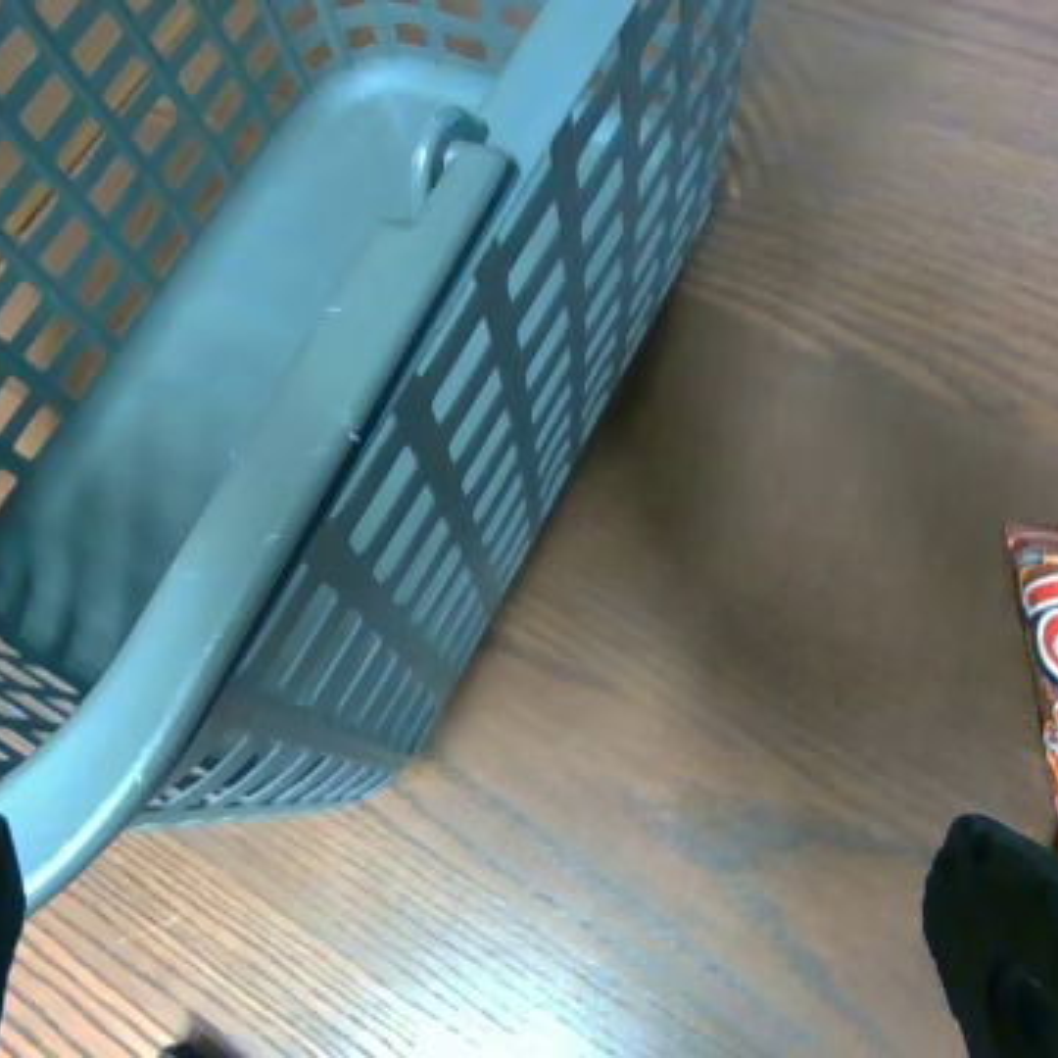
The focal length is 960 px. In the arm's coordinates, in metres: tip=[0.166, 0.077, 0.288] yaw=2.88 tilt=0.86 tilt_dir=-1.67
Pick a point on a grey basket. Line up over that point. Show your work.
Grey basket: at (83, 318)
Spot straight below the gripper: (601, 911)
Error right in the image ≈ -0.224 m
Error up in the image ≈ 0.253 m
Image right, in the arm's axes = (cos(yaw), sin(yaw)) = (cos(2.88), sin(2.88)) = (-0.966, 0.259)
Image up, in the arm's axes = (-sin(yaw), cos(yaw)) = (-0.259, -0.966)
Move = error right × image right + error up × image up = -0.224 × (-0.966, 0.259) + 0.253 × (-0.259, -0.966) = (0.151, -0.302) m
Target = tip + move = (0.166, 0.077) + (0.151, -0.302) = (0.317, -0.225) m
Distance to move = √(0.151² + (-0.302)²) = 0.338 m
Lined up already (within 0.02 m)? 0.338 ≥ 0.02, so no
